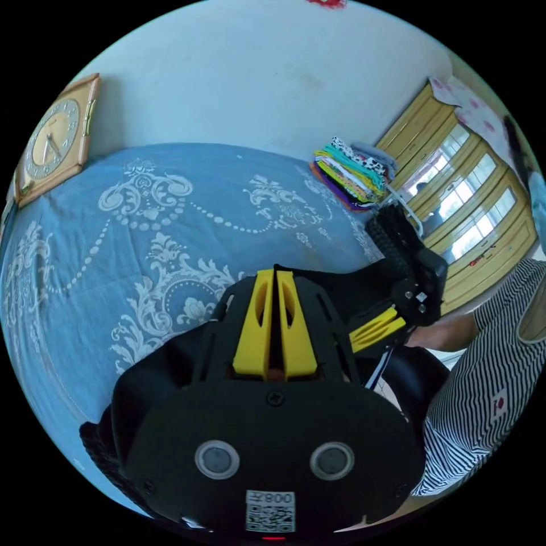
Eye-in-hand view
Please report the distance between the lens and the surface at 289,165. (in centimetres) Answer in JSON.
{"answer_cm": 72.6}
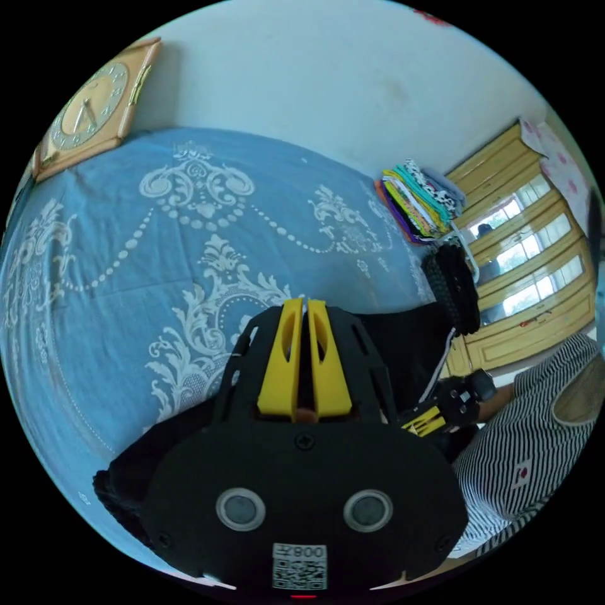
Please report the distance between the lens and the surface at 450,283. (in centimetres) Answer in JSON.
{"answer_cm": 62.4}
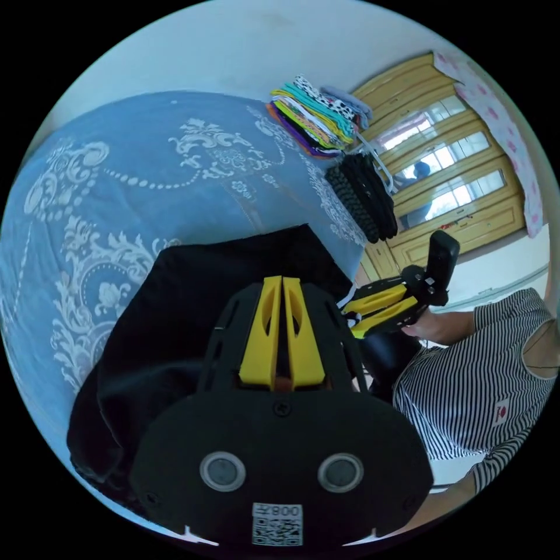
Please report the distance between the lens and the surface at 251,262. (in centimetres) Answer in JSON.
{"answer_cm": 28.2}
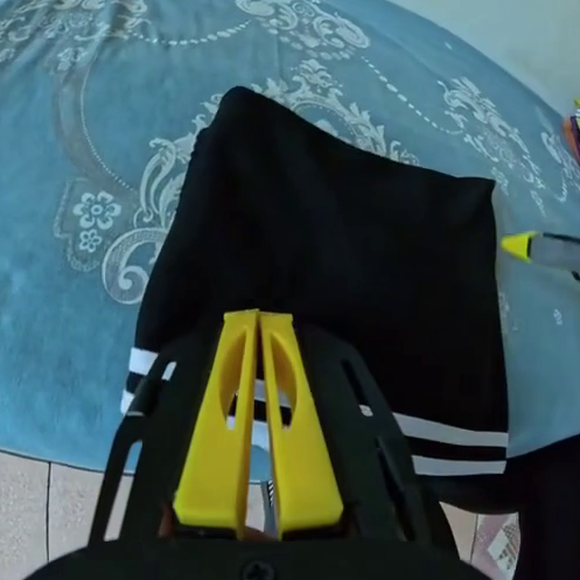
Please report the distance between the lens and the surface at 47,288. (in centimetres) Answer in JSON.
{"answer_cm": 22.0}
